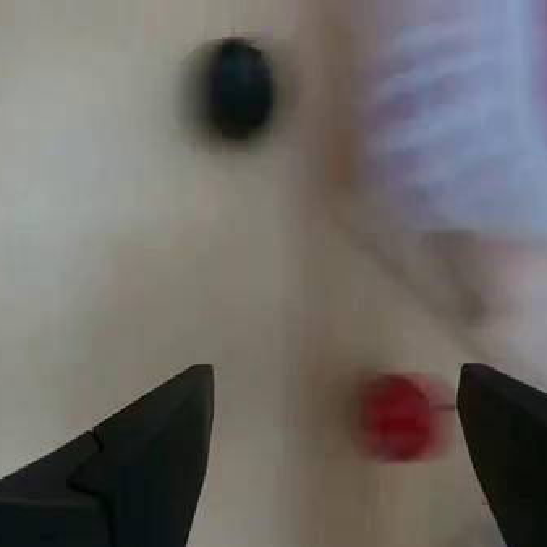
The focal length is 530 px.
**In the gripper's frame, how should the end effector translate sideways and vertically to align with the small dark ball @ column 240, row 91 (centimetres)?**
left 2.3 cm / up 5.7 cm

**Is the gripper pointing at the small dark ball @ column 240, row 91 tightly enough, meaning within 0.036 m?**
nope

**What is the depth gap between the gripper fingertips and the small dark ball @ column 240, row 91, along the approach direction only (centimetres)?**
~2.6 cm

